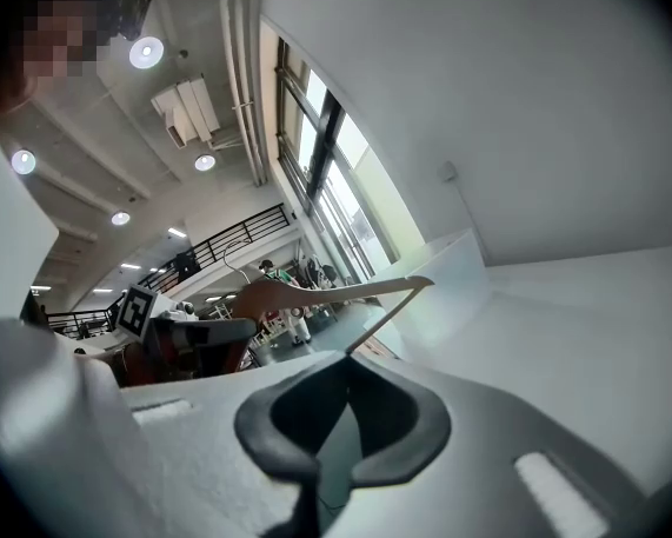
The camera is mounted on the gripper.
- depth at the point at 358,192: 212 cm
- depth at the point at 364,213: 219 cm
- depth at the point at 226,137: 370 cm
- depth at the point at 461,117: 52 cm
